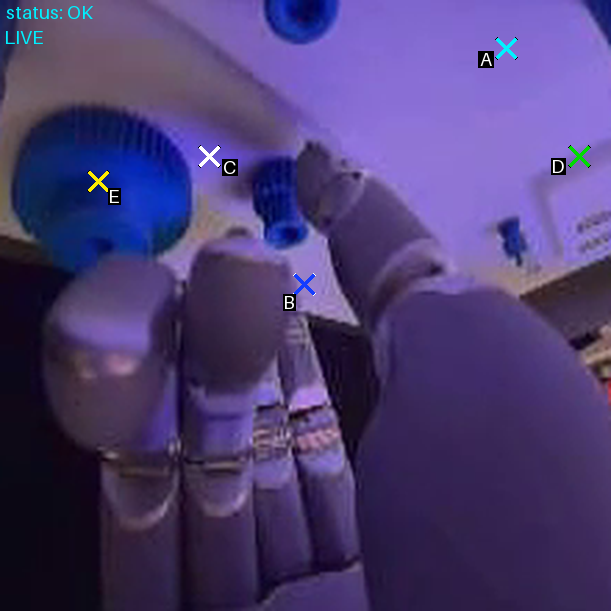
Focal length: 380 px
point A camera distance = 8.0 cm
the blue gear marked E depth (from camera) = 9.9 cm
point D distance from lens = 13.4 cm
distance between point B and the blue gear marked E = 12.4 cm
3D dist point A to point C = 9.2 cm
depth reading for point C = 12.0 cm
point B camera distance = 20.7 cm
